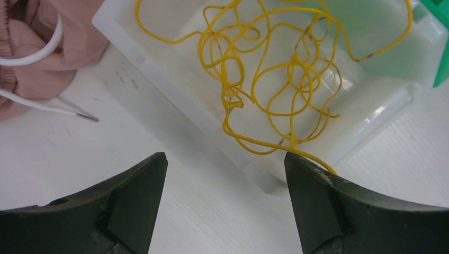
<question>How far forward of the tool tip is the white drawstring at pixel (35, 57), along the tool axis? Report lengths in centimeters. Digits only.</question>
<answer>6.6</answer>
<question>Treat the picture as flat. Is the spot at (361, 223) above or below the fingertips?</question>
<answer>below</answer>
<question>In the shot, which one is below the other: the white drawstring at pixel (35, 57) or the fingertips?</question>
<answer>the fingertips</answer>
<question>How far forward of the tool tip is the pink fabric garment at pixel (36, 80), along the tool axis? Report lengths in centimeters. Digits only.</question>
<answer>7.1</answer>
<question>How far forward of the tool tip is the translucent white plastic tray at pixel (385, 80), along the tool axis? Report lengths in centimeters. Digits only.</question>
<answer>4.7</answer>
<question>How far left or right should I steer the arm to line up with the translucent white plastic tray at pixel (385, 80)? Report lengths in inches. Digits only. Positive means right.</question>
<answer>4.5</answer>
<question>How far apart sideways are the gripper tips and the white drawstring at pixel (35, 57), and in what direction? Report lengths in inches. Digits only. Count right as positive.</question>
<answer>-5.5</answer>
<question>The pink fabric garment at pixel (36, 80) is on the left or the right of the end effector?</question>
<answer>left</answer>
